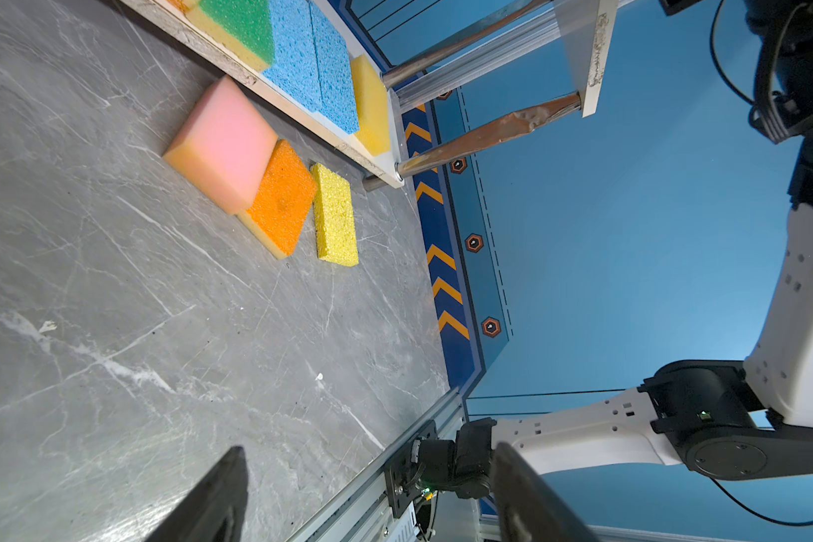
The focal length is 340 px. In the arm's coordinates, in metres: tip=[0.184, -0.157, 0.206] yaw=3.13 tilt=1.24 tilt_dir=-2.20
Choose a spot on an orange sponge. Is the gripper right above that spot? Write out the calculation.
Orange sponge: pixel (275, 217)
Spot straight below the gripper: (54, 452)
Gap right in the image ≈ 0.115 m
Gap up in the image ≈ 0.198 m
Image right, in the arm's axes = (cos(yaw), sin(yaw)) = (cos(3.13), sin(3.13)) = (-1.000, 0.012)
Image up, in the arm's axes = (-sin(yaw), cos(yaw)) = (-0.012, -1.000)
Move = gap right · image right + gap up · image up = 0.115 · (-1.000, 0.012) + 0.198 · (-0.012, -1.000) = (-0.117, -0.197) m
New position = tip + move = (0.184, -0.157) + (-0.117, -0.197) = (0.067, -0.354) m
Distance to move = √((-0.117)² + (-0.197)²) = 0.229 m
Lined up (within 0.02 m)? 0.229 ≥ 0.02, so no
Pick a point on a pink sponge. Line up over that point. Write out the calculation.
Pink sponge: pixel (222, 148)
Spot straight below the gripper: (54, 452)
Gap right in the image ≈ 0.039 m
Gap up in the image ≈ 0.218 m
Image right, in the arm's axes = (cos(yaw), sin(yaw)) = (cos(3.13), sin(3.13)) = (-1.000, 0.012)
Image up, in the arm's axes = (-sin(yaw), cos(yaw)) = (-0.012, -1.000)
Move = gap right · image right + gap up · image up = 0.039 · (-1.000, 0.012) + 0.218 · (-0.012, -1.000) = (-0.042, -0.218) m
New position = tip + move = (0.184, -0.157) + (-0.042, -0.218) = (0.142, -0.375) m
Distance to move = √((-0.042)² + (-0.218)²) = 0.222 m
Already lined up (within 0.02 m)? 0.222 ≥ 0.02, so no
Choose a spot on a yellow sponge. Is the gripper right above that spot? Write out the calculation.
Yellow sponge: pixel (331, 204)
Spot straight below the gripper: (54, 452)
Gap right in the image ≈ 0.212 m
Gap up in the image ≈ 0.270 m
Image right, in the arm's axes = (cos(yaw), sin(yaw)) = (cos(3.13), sin(3.13)) = (-1.000, 0.012)
Image up, in the arm's axes = (-sin(yaw), cos(yaw)) = (-0.012, -1.000)
Move = gap right · image right + gap up · image up = 0.212 · (-1.000, 0.012) + 0.270 · (-0.012, -1.000) = (-0.215, -0.267) m
New position = tip + move = (0.184, -0.157) + (-0.215, -0.267) = (-0.031, -0.424) m
Distance to move = √((-0.215)² + (-0.267)²) = 0.343 m
Lined up (within 0.02 m)? 0.343 ≥ 0.02, so no
